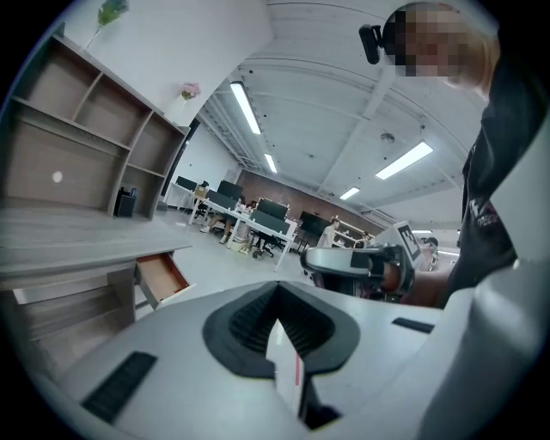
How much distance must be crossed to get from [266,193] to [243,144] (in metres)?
1.80

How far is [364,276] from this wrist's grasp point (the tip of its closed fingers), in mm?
90

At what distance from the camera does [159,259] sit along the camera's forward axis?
0.48 m

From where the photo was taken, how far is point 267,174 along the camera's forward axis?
455.5cm

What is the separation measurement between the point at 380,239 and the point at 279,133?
3115mm

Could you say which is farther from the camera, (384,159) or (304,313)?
(384,159)

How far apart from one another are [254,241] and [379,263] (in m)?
3.16

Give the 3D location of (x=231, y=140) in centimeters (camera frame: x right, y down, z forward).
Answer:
(-142.0, -250.4, 355.6)

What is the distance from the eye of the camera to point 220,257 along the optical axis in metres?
2.02

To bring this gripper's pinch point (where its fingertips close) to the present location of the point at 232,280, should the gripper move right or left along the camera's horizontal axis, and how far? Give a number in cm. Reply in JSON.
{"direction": "left", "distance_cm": 59.8}

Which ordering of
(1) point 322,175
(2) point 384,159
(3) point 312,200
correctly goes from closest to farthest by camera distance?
(2) point 384,159 < (1) point 322,175 < (3) point 312,200

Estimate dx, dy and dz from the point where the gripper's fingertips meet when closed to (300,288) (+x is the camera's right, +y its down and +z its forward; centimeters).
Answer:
(1.0, -0.1, -1.6)

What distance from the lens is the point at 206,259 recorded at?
1.77 meters

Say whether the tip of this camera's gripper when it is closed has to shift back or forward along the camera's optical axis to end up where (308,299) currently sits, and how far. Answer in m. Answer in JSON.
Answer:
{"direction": "back", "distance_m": 0.032}

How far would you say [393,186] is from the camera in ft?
7.88

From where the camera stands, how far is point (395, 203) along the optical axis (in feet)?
8.96

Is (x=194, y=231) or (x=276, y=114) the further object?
(x=194, y=231)

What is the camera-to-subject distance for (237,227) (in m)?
2.61

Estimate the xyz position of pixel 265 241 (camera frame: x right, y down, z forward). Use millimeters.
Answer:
(-266, 449, 2831)

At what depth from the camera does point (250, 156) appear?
13.335 ft

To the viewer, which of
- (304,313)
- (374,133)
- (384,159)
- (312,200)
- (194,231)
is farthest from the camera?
(312,200)

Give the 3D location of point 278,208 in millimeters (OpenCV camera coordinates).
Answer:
(15, -234, 2454)

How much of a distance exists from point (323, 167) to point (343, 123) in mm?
1582

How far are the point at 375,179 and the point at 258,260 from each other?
3.22m

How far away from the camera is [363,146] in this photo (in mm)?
1834

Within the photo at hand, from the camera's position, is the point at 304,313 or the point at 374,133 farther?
the point at 374,133

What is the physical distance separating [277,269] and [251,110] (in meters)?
2.81
